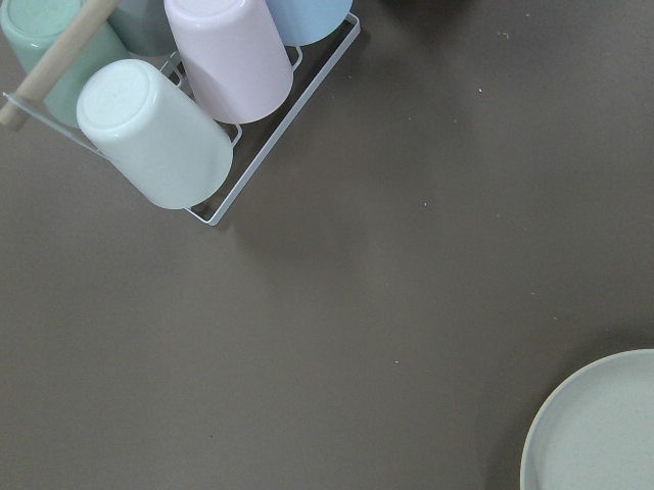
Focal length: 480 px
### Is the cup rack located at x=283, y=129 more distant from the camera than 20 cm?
yep

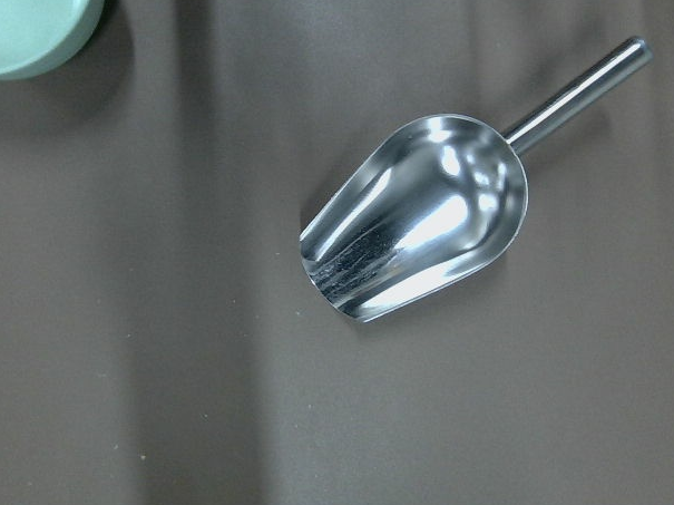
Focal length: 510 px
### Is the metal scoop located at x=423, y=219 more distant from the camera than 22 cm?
yep

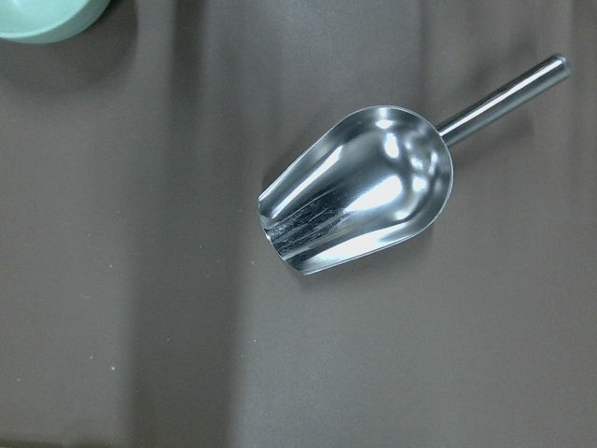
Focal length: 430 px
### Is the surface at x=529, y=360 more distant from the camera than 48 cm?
nope

